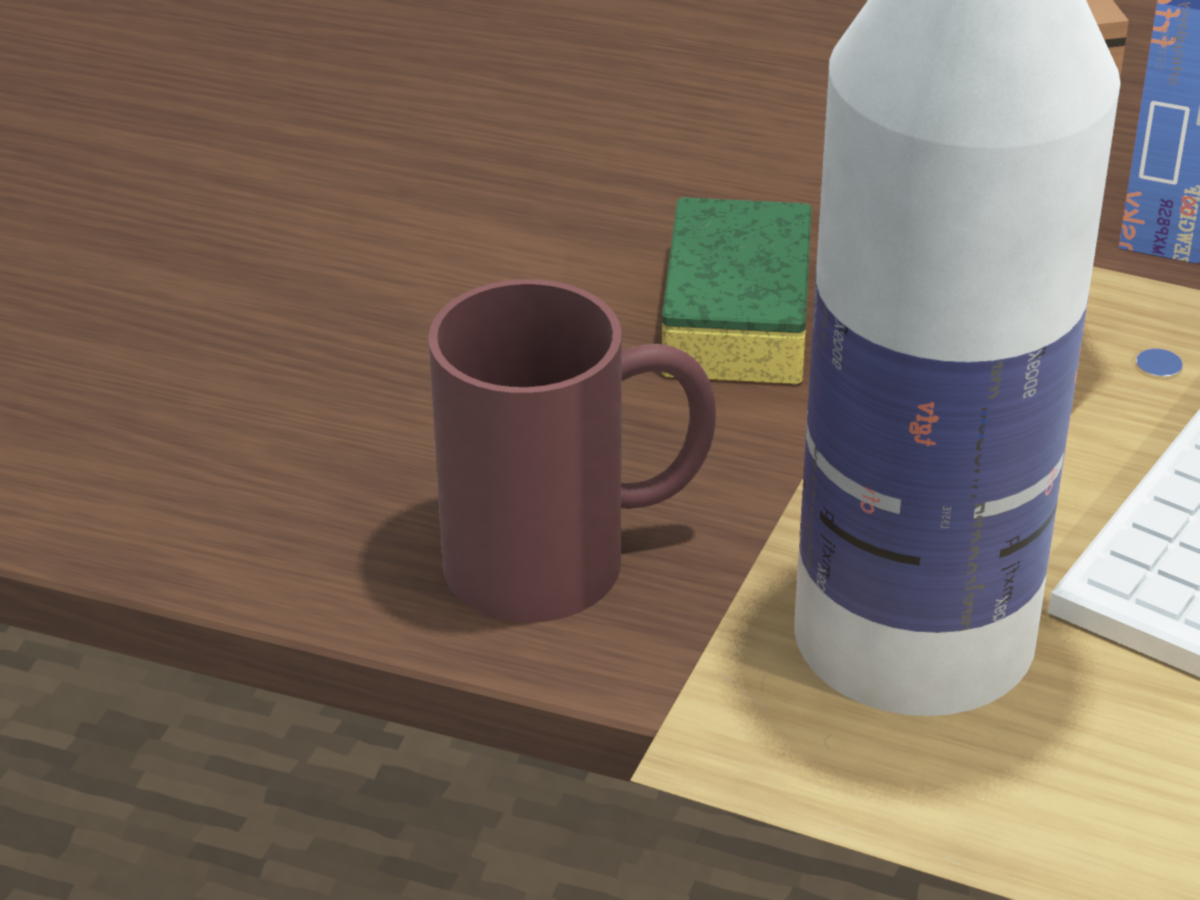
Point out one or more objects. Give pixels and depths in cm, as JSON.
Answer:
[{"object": "sponge", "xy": [739, 288], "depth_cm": 99.0}]

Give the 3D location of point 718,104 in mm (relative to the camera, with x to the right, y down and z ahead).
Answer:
(58, -169, 1169)

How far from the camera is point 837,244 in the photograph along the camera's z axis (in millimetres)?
749

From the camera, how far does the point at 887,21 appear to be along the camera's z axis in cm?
70.7

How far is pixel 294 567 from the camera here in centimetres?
90.5

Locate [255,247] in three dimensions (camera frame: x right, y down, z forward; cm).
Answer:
(-15.4, -9.1, 107.4)

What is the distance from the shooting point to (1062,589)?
873mm

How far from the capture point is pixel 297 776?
204.4 centimetres

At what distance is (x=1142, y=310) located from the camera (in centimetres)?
103.2

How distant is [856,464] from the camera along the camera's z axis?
78.6 cm

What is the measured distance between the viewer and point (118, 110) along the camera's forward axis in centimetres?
116.8

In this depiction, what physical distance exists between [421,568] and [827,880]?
1.119 metres

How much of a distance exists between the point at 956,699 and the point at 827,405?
0.124 meters

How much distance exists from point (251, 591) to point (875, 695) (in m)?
0.236

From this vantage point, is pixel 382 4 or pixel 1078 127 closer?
pixel 1078 127

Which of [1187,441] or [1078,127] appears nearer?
[1078,127]

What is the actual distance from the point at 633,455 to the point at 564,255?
5.71 inches

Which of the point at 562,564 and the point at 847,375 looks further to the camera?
the point at 562,564
